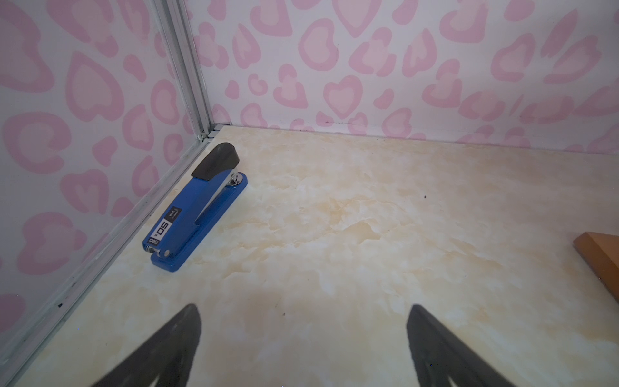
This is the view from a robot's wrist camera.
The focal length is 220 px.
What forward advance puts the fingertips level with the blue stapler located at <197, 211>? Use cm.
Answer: Roughly 14.5 centimetres ahead of the tips.
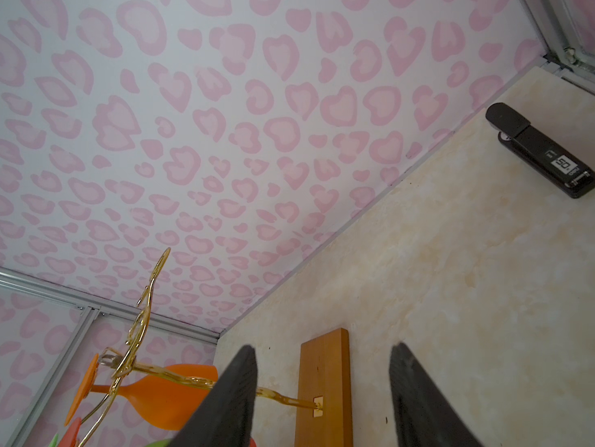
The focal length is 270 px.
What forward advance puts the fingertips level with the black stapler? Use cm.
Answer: Roughly 26.7 centimetres ahead of the tips.
